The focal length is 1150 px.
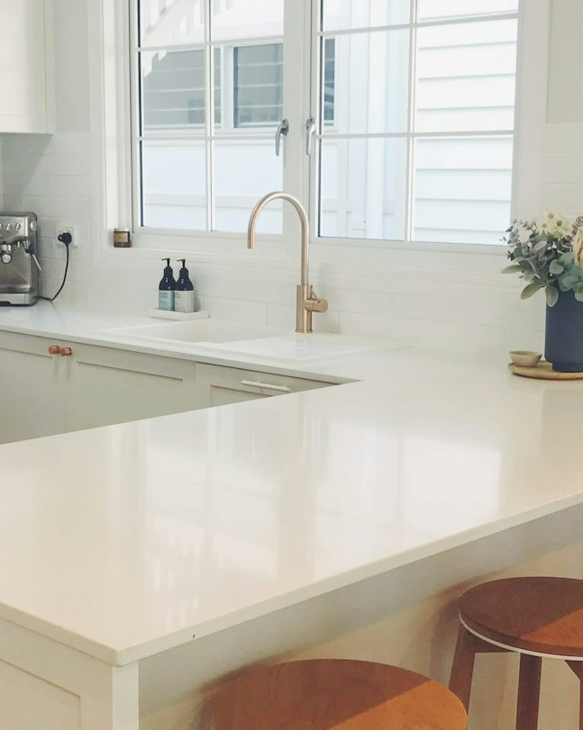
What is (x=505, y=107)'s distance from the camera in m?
3.44

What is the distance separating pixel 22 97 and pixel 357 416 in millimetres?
2727

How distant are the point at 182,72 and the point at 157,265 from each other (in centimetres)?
74

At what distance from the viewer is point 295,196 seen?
390 cm

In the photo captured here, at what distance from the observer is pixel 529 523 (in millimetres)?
2356

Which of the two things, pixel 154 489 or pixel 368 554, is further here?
pixel 154 489

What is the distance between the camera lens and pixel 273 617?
1.82m

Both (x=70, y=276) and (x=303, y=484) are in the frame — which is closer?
(x=303, y=484)

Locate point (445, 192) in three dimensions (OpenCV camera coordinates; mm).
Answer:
(485, -545, 3606)

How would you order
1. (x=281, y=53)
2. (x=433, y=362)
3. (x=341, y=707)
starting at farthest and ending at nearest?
1. (x=281, y=53)
2. (x=433, y=362)
3. (x=341, y=707)

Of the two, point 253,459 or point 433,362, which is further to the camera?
point 433,362

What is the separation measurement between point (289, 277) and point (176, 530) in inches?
96.1

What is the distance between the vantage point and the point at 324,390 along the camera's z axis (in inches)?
106

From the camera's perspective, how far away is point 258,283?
403 centimetres

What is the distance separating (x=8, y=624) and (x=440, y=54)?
270cm

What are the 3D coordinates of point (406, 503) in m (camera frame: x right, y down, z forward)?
(0.17, 0.21, 1.70)

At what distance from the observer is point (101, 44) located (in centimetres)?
445

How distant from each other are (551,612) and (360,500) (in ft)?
1.76

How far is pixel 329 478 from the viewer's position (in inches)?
73.0

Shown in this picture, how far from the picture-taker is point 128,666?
1.21 m

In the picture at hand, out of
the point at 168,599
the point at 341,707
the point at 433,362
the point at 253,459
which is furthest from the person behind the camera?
the point at 433,362

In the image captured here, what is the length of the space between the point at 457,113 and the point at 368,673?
7.34 ft

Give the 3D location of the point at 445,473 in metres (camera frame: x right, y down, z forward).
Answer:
(0.26, 0.18, 1.89)
